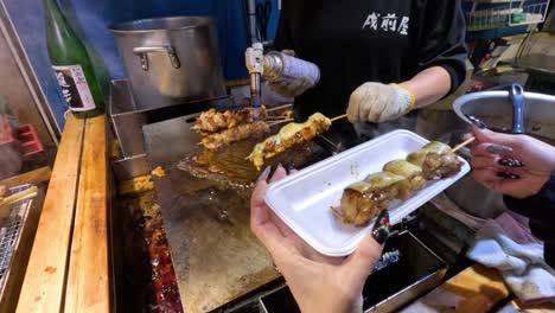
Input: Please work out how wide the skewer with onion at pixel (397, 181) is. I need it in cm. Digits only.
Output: 3.8
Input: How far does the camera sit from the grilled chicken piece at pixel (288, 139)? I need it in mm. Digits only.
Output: 455
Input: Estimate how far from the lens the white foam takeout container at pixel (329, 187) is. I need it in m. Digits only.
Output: 0.354
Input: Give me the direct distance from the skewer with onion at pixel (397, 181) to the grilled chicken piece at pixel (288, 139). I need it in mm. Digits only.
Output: 172
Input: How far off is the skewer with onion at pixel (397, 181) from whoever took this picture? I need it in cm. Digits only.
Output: 32.3
